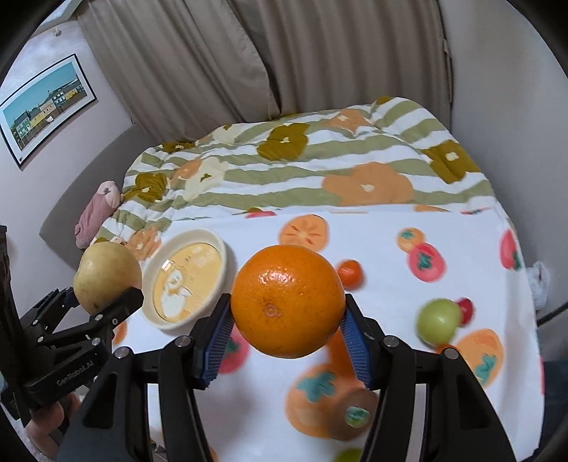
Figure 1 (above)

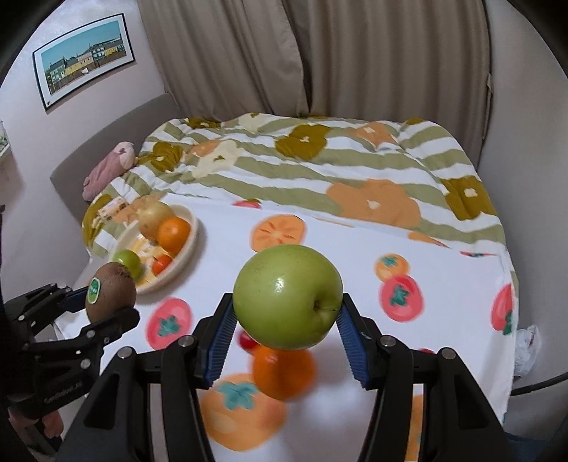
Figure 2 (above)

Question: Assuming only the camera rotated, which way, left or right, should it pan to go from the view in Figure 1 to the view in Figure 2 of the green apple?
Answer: right

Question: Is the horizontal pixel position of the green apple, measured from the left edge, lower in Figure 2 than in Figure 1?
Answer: yes

